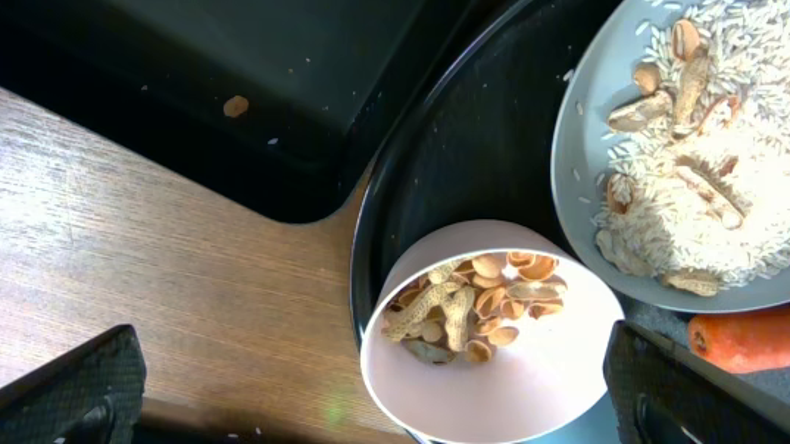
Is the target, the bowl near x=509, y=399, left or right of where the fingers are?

I'm going with right.

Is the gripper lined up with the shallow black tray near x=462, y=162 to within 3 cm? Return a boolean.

False

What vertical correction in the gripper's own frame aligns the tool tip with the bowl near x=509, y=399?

The up/down move of the end effector in its own frame that lines it up with the bowl near x=509, y=399 is 15 cm down.

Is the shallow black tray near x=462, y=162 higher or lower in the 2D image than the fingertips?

The shallow black tray near x=462, y=162 is higher in the 2D image.

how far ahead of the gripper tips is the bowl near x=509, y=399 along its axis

Approximately 11 cm.

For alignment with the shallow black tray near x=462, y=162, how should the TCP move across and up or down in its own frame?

Go 4 cm to the right and 2 cm down.

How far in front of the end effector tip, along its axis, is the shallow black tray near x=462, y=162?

That'd be 14 cm.

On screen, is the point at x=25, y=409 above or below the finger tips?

The point at x=25, y=409 appears below the finger tips in the picture.

